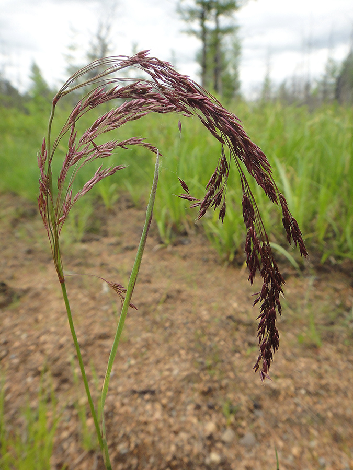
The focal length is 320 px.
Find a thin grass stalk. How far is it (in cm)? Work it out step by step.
Location: (130, 288)
Opposite edges: (103, 436), (157, 150)
Apparent span = √((157 - 103)² + (436 - 150)²) = 291 px
True span ≈ 12.0 cm
Depth = focal length · true span / apparent span = 320 · 12.0 / 291 = 13.2 cm
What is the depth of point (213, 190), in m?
0.125
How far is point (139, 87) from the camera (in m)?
0.117
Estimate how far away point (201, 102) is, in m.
0.108
